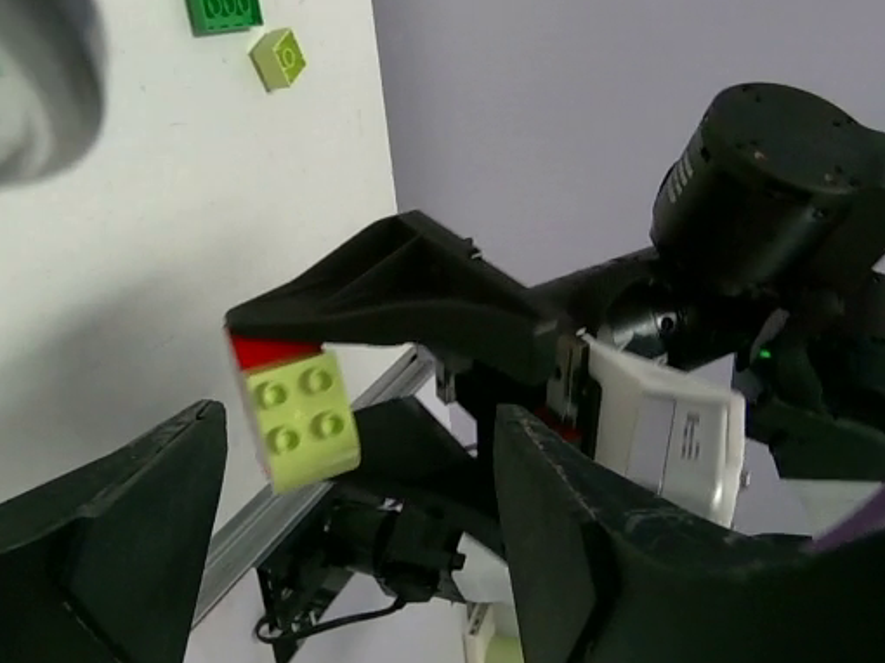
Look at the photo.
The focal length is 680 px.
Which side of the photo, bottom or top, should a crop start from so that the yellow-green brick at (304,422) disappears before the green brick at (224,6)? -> Bottom.
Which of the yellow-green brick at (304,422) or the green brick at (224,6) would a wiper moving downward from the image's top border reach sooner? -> The green brick.
